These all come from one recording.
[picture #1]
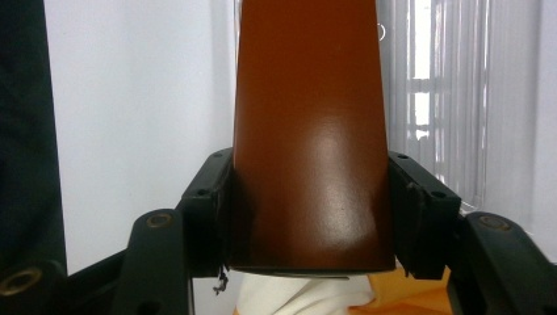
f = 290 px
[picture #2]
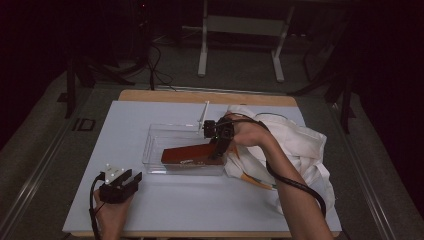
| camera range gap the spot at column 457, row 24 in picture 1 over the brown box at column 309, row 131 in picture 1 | 10.4 centimeters |
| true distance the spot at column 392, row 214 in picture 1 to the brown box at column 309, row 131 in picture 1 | 3.6 centimeters |
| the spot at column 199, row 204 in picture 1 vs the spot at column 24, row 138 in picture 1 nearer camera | the spot at column 199, row 204 in picture 1 |
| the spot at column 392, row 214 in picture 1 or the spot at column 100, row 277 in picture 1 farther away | the spot at column 392, row 214 in picture 1 |
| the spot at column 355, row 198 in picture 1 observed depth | 8.8 centimeters |
